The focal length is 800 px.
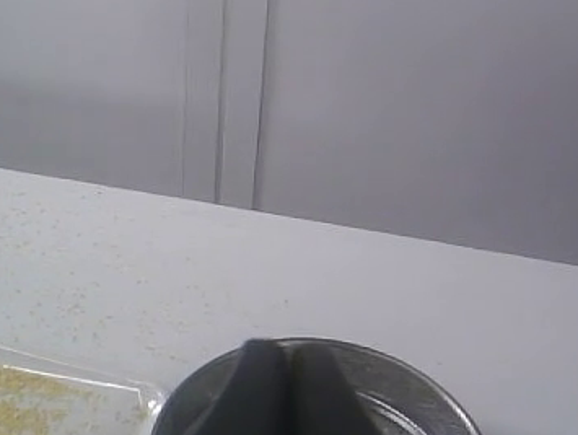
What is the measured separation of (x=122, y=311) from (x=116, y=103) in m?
0.59

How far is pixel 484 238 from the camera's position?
3.890ft

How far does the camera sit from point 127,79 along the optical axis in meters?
1.17

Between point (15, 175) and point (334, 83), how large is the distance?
45.1 cm

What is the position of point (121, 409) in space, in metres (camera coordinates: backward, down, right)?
(-0.573, 0.135, -0.118)

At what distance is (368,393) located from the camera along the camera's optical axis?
0.58 metres

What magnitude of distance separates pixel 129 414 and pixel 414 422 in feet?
0.65

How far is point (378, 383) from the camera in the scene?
1.894 feet

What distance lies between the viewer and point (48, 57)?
118.9cm

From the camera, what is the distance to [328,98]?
111.8 centimetres

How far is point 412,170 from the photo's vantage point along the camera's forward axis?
1145 mm

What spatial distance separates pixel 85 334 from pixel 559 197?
73.5 cm

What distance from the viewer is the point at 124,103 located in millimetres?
1195

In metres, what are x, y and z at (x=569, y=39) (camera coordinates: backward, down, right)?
(-1.015, -0.225, 0.355)

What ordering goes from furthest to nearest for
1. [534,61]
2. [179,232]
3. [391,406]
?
[534,61]
[179,232]
[391,406]

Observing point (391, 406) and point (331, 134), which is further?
point (331, 134)

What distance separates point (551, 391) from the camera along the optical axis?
2.036ft

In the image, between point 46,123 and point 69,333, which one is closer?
point 69,333

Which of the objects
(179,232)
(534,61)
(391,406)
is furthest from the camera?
(534,61)

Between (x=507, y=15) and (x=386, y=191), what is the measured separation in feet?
0.98

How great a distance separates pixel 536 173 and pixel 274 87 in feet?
1.26

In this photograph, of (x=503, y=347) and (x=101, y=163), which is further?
(x=101, y=163)

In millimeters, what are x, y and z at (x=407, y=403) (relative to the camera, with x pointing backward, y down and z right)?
(-566, 129, 83)
